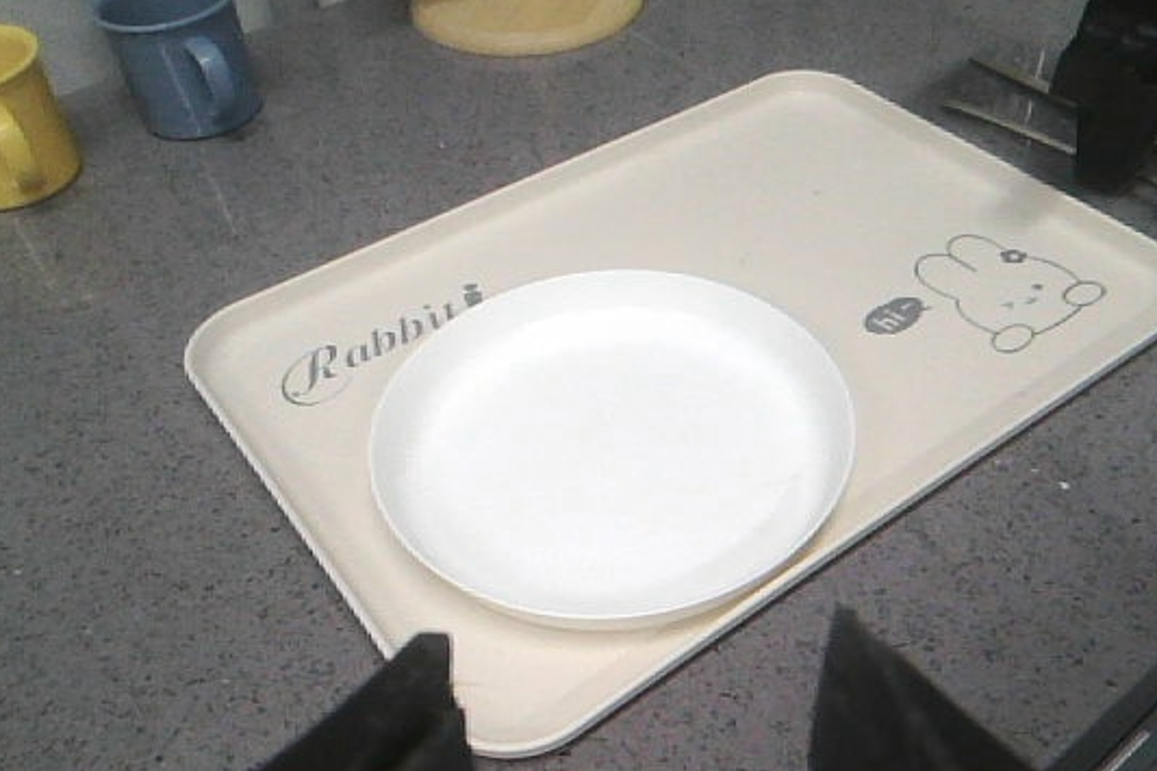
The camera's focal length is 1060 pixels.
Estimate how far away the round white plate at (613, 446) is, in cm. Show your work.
Real span ≈ 17.9 cm
Edges: (372, 449), (852, 449)
Apparent span = 852 - 372 = 480 px
Depth = focal length × real span / apparent span = 1060 × 17.9 / 480 = 39.5 cm
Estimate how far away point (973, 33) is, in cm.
63.0
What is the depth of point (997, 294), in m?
0.469
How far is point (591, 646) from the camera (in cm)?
35.8
